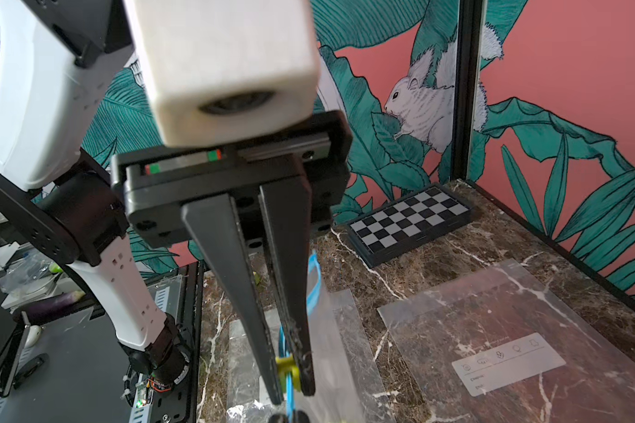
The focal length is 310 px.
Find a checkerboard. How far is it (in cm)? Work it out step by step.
Pixel: (430, 213)
Edge pixels: (355, 247), (457, 199)
Size in pixels = √((457 - 355)² + (247 - 199)²) = 113 px
True size ≈ 24.6 cm
Depth = focal length · true size / size in pixels = 310 · 24.6 / 113 = 67.5 cm
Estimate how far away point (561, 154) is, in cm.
53.3
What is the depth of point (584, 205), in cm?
51.9
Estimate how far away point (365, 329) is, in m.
0.563
